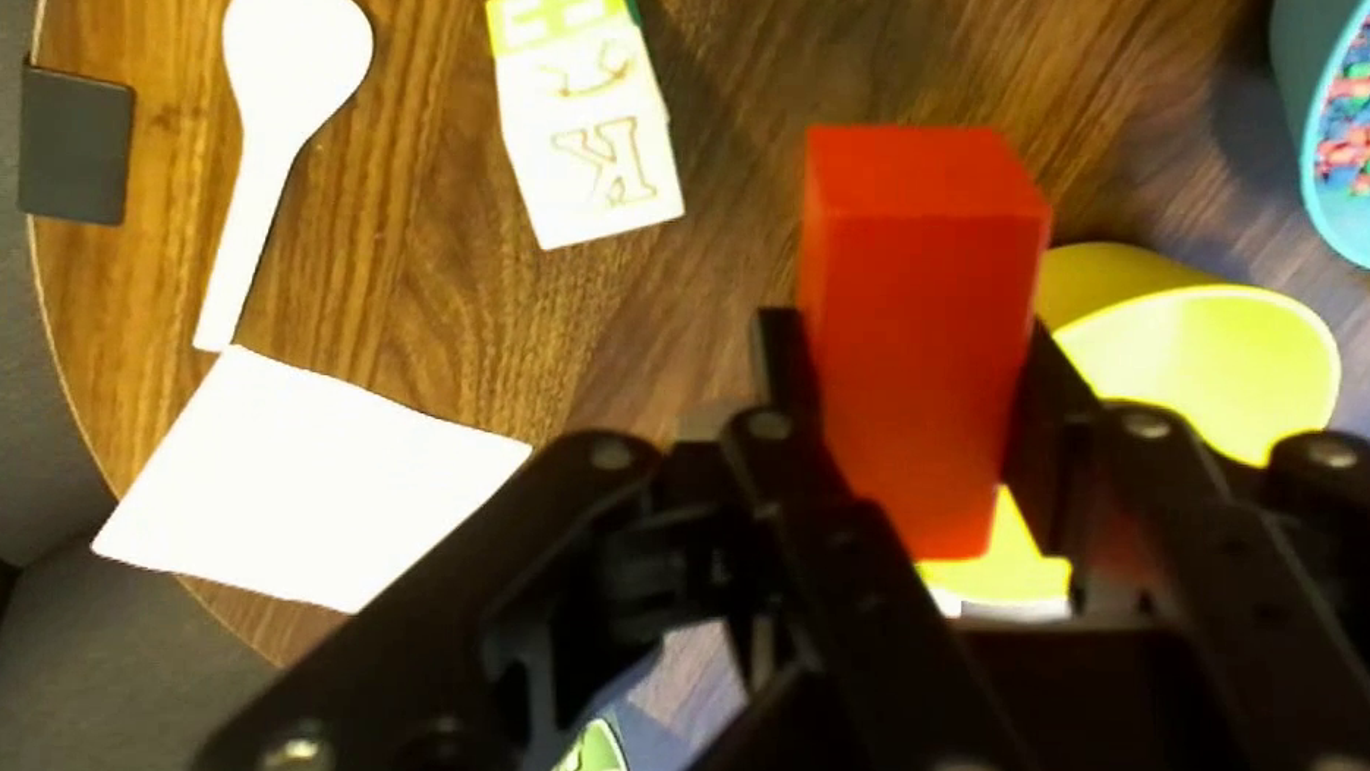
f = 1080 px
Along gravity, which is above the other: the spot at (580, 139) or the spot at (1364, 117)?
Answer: The spot at (580, 139).
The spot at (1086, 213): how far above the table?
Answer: Around 0.0 cm.
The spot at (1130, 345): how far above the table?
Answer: Around 1.5 cm.
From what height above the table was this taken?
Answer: Around 29.1 cm.
